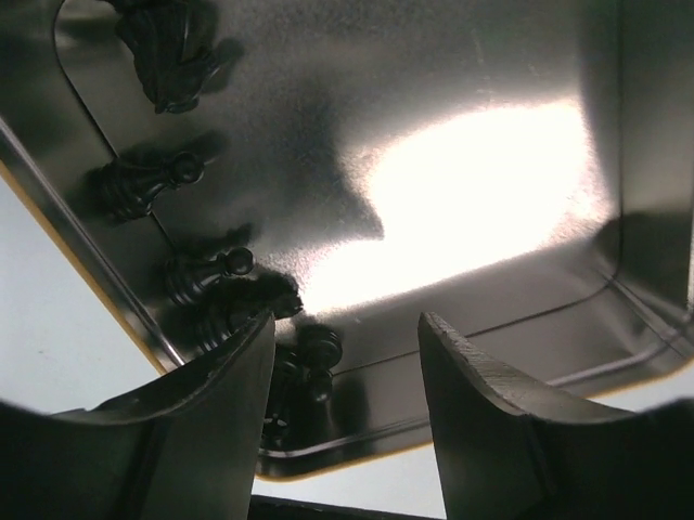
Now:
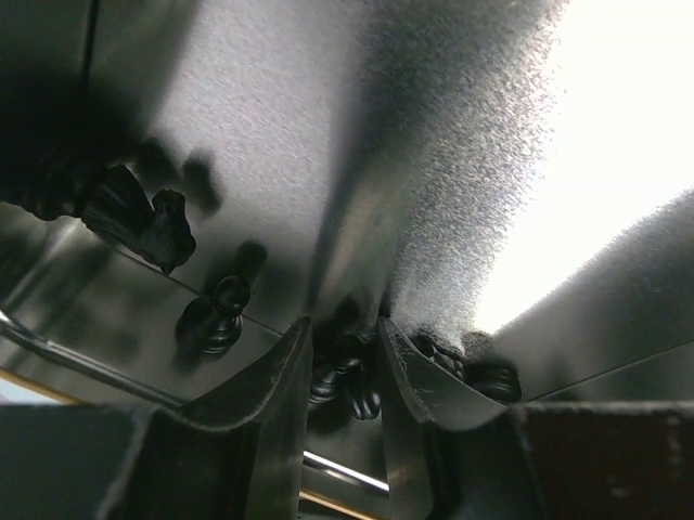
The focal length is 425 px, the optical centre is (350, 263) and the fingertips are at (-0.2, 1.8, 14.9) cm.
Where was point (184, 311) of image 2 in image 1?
[104, 166]
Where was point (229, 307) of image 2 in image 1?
[180, 175]
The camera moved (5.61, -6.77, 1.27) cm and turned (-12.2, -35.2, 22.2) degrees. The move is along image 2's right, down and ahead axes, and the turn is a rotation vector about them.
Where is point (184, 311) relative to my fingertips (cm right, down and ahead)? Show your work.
Match in image 1: (104, 166)
Lens distortion: small
Without the rotation = (104, 166) rotated by (12.2, 35.2, -22.2) degrees = (346, 132)
Parallax in y = 132 - 311 = -179 px
Pixels from centre = 132 - 263 = -131 px
Depth = (focal length · move down - pixels from centre · move ahead) / parallax = (425 · (-6.77) - (-131) · 1.27) / (-179) = (-2877.25 - (-166.37)) / (-179) = -2710.88 / (-179) = 15.1 cm
Right of the camera = (x - centre x) · depth / focal length = (184 - 350) · 15.1 / 425 = -5.9 cm
Down from the camera = (y - centre y) · depth / focal length = (311 - 263) · 15.1 / 425 = 1.7 cm
From the fingertips = (right, down, depth) - fingertips = (-5.9, 1.7, 15.1) - (-0.2, 1.8, 14.9) = (-5.7, -0.1, 0.2) cm
Would closing now pinch that exact spot? no
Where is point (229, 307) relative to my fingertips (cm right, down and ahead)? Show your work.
Match in image 1: (180, 175)
Lens distortion: small
Without the rotation = (180, 175) rotated by (12.2, 35.2, -22.2) degrees = (405, 105)
Parallax in y = 105 - 307 = -202 px
Pixels from centre = 105 - 263 = -158 px
Depth = (focal length · move down - pixels from centre · move ahead) / parallax = (425 · (-6.77) - (-158) · 1.27) / (-202) = (-2877.25 - (-200.66)) / (-202) = -2676.59 / (-202) = 13.3 cm
Right of the camera = (x - centre x) · depth / focal length = (229 - 350) · 13.3 / 425 = -3.8 cm
Down from the camera = (y - centre y) · depth / focal length = (307 - 263) · 13.3 / 425 = 1.4 cm
From the fingertips = (right, down, depth) - fingertips = (-3.8, 1.4, 13.3) - (-0.2, 1.8, 14.9) = (-3.6, -0.4, -1.6) cm
Would closing now pinch that exact spot? maybe
